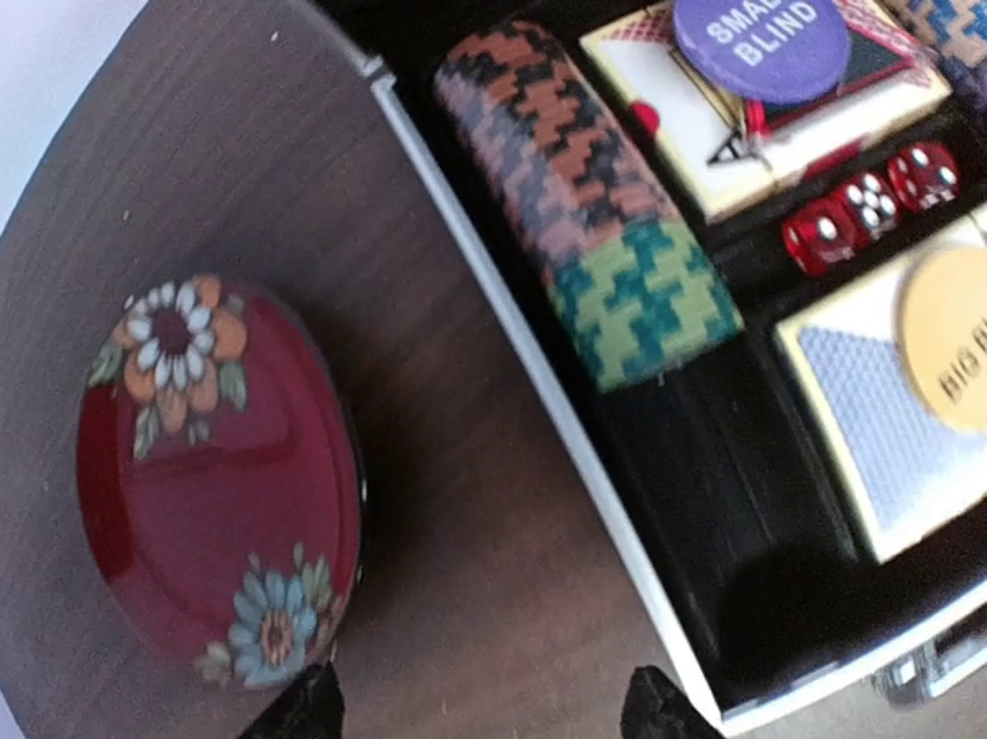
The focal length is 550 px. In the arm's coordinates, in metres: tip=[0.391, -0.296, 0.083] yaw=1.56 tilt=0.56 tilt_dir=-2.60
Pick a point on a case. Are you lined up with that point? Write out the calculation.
Case: at (703, 467)
Going straight down, the gripper lands at: (554, 595)
Error right in the picture: about 0.043 m
Error up in the picture: about 0.039 m
Picture right, in the arm's axes = (cos(yaw), sin(yaw)) = (cos(1.56), sin(1.56)) = (0.011, 1.000)
Picture up, in the arm's axes = (-sin(yaw), cos(yaw)) = (-1.000, 0.011)
Move = error right * picture right + error up * picture up = 0.043 * (0.011, 1.000) + 0.039 * (-1.000, 0.011) = (-0.039, 0.043) m
Goal = tip + move = (0.391, -0.296) + (-0.039, 0.043) = (0.352, -0.253) m
Distance to move = sqrt((-0.039)^2 + 0.043^2) = 0.058 m
Lined up (within 0.02 m)? 0.058 >= 0.02, so no
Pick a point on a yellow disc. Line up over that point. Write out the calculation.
Yellow disc: at (945, 294)
Going straight down, the gripper lands at: (554, 595)
Error right in the picture: about 0.106 m
Error up in the picture: about 0.081 m
Picture right, in the arm's axes = (cos(yaw), sin(yaw)) = (cos(1.56), sin(1.56)) = (0.011, 1.000)
Picture up, in the arm's axes = (-sin(yaw), cos(yaw)) = (-1.000, 0.011)
Move = error right * picture right + error up * picture up = 0.106 * (0.011, 1.000) + 0.081 * (-1.000, 0.011) = (-0.080, 0.107) m
Goal = tip + move = (0.391, -0.296) + (-0.080, 0.107) = (0.311, -0.189) m
Distance to move = sqrt((-0.080)^2 + 0.107^2) = 0.134 m
Lined up to begin with (within 0.02 m)? 0.134 >= 0.02, so no
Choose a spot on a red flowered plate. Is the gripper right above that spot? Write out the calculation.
Red flowered plate: at (219, 477)
Going straight down, the gripper lands at: (554, 595)
Error right in the picture: about -0.123 m
Error up in the picture: about 0.032 m
Picture right, in the arm's axes = (cos(yaw), sin(yaw)) = (cos(1.56), sin(1.56)) = (0.011, 1.000)
Picture up, in the arm's axes = (-sin(yaw), cos(yaw)) = (-1.000, 0.011)
Move = error right * picture right + error up * picture up = -0.123 * (0.011, 1.000) + 0.032 * (-1.000, 0.011) = (-0.033, -0.123) m
Goal = tip + move = (0.391, -0.296) + (-0.033, -0.123) = (0.358, -0.419) m
Distance to move = sqrt((-0.033)^2 + (-0.123)^2) = 0.127 m
Lined up (within 0.02 m)? 0.127 >= 0.02, so no
